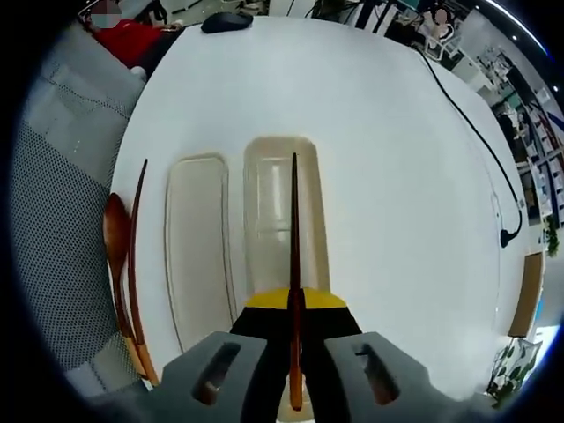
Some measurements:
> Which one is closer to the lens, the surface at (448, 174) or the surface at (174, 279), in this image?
the surface at (174, 279)
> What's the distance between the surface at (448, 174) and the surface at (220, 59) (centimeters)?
34.7 cm
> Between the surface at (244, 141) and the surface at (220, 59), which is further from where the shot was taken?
the surface at (220, 59)
